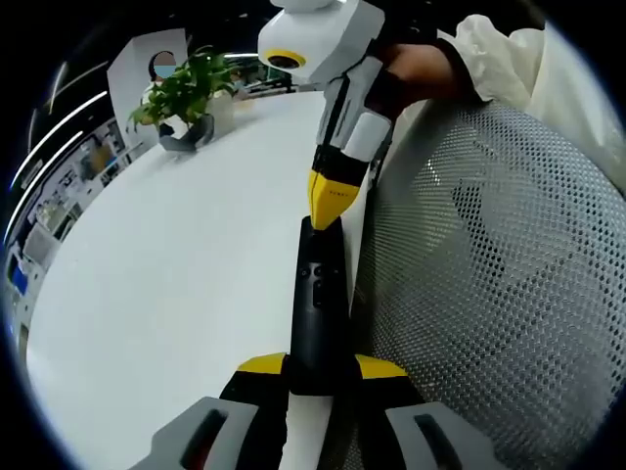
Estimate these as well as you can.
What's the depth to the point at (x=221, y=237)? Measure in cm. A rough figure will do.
20 centimetres.
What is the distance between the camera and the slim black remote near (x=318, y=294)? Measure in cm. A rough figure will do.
13 centimetres.
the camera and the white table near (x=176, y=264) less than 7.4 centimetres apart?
Nope.
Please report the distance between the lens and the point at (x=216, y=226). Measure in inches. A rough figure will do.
8 inches.
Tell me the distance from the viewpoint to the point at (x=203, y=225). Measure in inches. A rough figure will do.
9 inches.
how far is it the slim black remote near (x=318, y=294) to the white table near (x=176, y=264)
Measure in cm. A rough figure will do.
17 centimetres.
